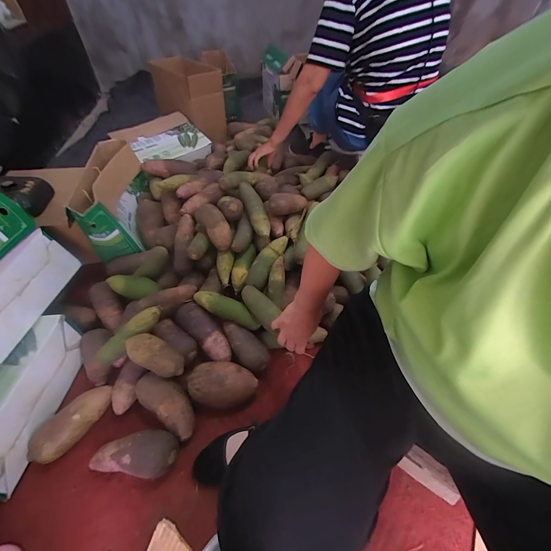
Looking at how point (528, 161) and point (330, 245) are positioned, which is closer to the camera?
point (528, 161)

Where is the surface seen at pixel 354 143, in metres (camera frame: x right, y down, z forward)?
(0.284, -0.475, 1.025)

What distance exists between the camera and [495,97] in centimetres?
16.6

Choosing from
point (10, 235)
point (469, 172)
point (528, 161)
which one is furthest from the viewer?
point (10, 235)

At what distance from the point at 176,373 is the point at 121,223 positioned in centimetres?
53.7

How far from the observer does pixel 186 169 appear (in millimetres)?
1156

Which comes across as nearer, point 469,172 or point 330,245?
point 469,172

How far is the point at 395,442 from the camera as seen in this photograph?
0.318 m

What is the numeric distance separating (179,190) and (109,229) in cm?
23.9

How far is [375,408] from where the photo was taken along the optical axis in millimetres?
335

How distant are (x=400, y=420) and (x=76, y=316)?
2.773ft

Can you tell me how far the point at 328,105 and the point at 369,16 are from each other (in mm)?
261

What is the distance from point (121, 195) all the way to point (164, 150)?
35.5 cm

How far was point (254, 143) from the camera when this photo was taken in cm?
134.4

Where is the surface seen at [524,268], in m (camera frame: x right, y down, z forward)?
(0.149, -0.004, 0.170)

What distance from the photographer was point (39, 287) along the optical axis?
2.383 feet

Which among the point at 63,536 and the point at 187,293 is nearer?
the point at 63,536

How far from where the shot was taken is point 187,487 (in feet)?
1.879

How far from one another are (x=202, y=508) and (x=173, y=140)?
1348mm

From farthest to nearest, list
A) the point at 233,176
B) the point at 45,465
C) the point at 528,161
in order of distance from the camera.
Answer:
1. the point at 233,176
2. the point at 45,465
3. the point at 528,161

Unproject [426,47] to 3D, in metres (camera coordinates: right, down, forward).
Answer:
(0.462, -0.699, 0.875)

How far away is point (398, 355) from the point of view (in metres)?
0.328

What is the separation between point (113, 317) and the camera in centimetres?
79.4
